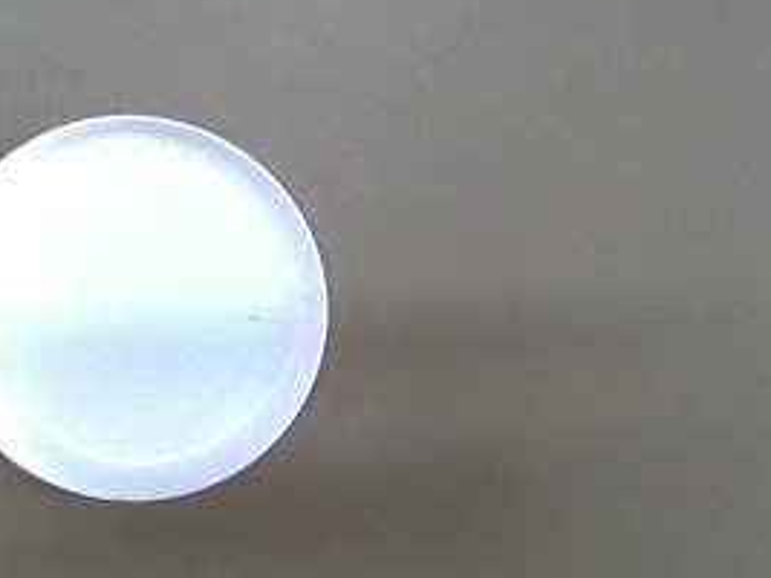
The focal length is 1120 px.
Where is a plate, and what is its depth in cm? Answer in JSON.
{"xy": [128, 293], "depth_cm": 54.0}
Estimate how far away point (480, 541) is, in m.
0.574
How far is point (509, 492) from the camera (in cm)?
57.0
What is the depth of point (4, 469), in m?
0.557
